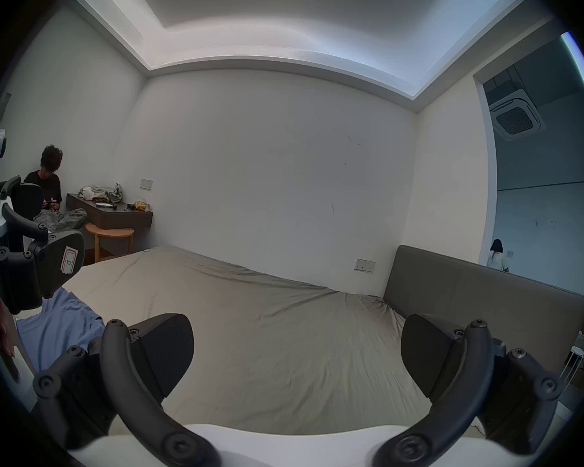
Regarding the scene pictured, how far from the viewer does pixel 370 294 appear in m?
1.491

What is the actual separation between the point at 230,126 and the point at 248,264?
1.202 m

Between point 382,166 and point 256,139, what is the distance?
3.620 feet

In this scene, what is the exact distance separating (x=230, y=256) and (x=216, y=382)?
1148 mm

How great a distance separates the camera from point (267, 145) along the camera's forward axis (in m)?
1.415

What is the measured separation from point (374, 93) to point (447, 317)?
1.907 metres

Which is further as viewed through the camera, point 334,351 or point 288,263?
point 288,263

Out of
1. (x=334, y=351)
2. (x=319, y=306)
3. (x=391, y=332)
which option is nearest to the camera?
(x=334, y=351)

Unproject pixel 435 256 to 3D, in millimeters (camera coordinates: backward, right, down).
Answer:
(-938, 902, 151)

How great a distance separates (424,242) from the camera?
3.754ft

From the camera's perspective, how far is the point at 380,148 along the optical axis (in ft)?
4.586

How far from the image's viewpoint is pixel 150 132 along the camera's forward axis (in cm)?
141.0

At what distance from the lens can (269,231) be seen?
146.8 centimetres

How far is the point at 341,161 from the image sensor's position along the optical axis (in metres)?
1.415

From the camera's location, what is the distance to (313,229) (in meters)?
1.461

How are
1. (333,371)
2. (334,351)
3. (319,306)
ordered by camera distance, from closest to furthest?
(333,371)
(334,351)
(319,306)

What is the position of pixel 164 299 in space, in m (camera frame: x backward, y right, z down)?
(-0.714, -0.601, 0.314)

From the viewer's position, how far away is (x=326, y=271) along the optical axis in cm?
148.3

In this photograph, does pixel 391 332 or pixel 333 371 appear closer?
pixel 333 371

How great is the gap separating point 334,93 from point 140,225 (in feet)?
7.028

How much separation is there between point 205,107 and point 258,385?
6.689 ft

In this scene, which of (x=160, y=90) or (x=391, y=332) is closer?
(x=391, y=332)

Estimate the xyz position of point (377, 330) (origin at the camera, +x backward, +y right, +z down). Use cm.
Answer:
(-90.3, 48.2, 56.0)
